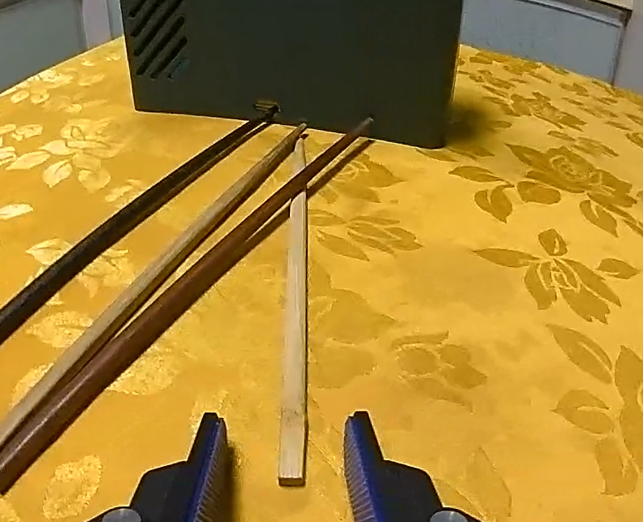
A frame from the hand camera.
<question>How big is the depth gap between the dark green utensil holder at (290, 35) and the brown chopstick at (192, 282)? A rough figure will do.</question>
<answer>About 0.09 m.</answer>
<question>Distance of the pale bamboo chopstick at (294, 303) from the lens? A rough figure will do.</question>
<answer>About 0.17 m.</answer>
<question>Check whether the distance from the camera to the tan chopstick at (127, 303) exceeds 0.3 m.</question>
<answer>No.</answer>
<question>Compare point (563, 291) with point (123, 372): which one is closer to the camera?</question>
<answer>Point (123, 372).</answer>
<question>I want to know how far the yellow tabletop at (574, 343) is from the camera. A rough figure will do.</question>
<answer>About 0.16 m.</answer>
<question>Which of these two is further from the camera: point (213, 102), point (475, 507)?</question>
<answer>Point (213, 102).</answer>
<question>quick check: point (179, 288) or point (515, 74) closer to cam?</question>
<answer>Point (179, 288).</answer>
